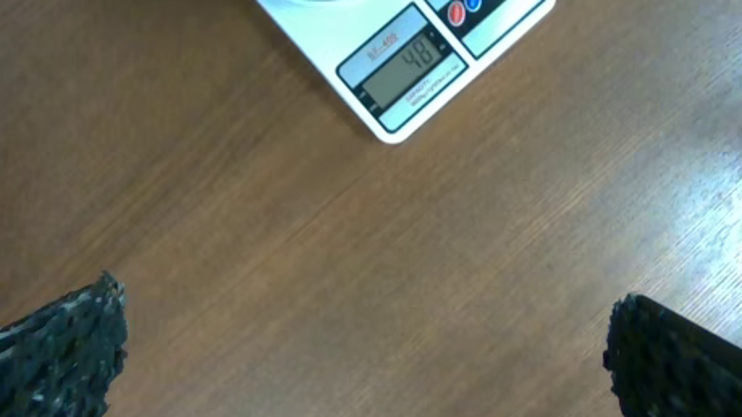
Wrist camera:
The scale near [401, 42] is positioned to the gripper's right.
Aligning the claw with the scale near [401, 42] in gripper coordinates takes 0.016 m to the right and 0.024 m down.
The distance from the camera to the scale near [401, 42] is 0.335 m.
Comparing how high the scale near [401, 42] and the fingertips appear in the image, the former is higher.
